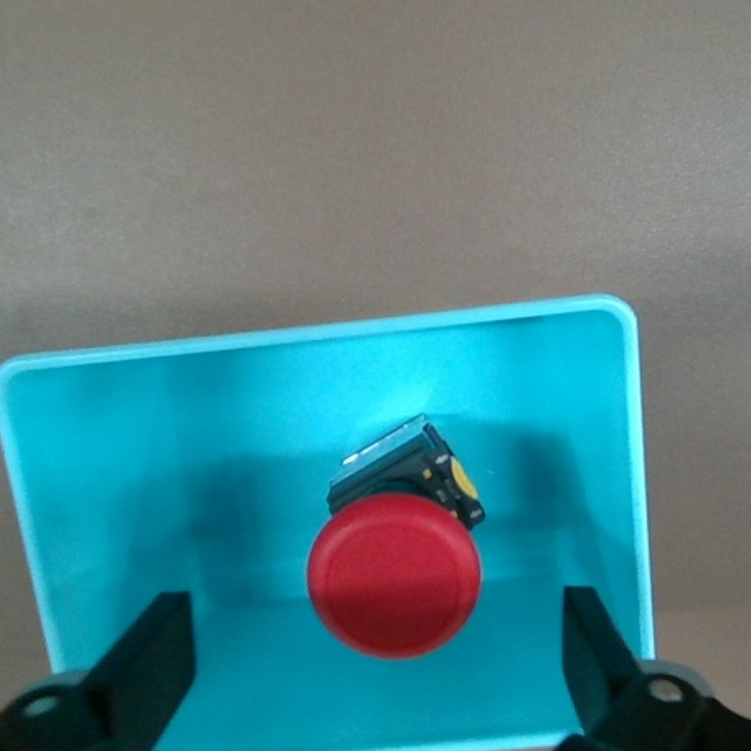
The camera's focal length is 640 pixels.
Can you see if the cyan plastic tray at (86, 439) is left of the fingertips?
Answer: yes
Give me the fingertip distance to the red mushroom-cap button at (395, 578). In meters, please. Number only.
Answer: 0.029
